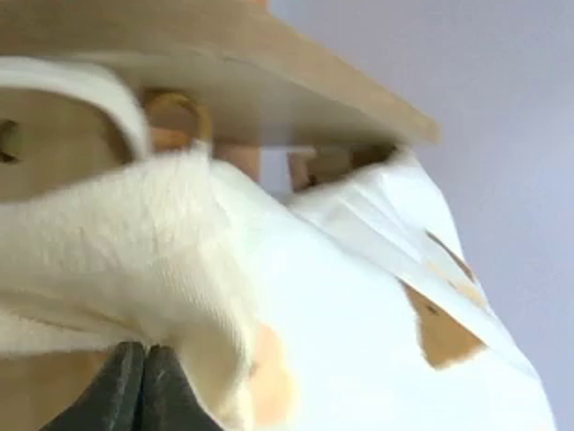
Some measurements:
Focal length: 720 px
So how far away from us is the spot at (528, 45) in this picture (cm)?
58.9 cm.

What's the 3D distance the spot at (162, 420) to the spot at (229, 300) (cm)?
4.1 cm.

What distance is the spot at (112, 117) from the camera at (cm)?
14.6 cm.

